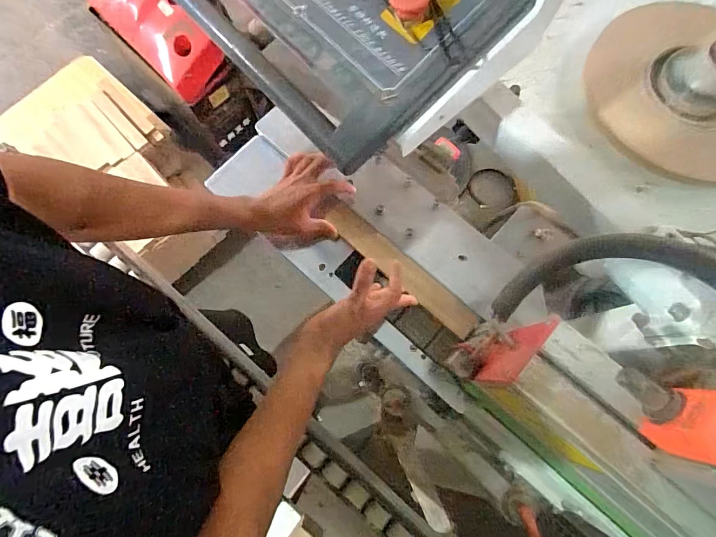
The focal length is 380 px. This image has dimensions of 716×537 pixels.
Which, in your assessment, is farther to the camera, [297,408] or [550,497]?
[550,497]

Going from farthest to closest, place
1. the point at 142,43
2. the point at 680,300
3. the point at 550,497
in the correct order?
1. the point at 142,43
2. the point at 550,497
3. the point at 680,300

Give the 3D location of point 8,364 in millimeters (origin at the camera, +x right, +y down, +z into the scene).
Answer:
(-223, 62, 244)

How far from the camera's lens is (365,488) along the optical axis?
0.571 meters

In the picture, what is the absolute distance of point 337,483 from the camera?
570 mm

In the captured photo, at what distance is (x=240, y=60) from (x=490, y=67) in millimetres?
263

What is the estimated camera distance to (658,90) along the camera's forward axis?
725 mm

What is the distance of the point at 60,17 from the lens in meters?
2.086

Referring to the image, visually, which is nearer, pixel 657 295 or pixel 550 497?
pixel 657 295

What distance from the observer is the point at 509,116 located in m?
0.476

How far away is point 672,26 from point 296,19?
78.0 cm

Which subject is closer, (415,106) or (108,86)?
(415,106)

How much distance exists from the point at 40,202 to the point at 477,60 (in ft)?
1.618

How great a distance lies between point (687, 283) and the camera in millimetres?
405

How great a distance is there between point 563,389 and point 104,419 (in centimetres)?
40.2

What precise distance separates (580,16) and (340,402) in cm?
135.7

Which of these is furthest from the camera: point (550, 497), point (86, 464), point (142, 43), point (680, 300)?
point (142, 43)

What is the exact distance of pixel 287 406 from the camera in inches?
18.20

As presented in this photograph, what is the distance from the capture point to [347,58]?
0.372 metres

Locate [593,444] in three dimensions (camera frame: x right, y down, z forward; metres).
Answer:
(0.214, 0.160, 0.348)

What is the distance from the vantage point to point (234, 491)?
393mm

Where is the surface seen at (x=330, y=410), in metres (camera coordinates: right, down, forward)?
(-0.105, 0.553, 1.485)

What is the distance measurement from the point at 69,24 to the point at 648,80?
2.655 metres
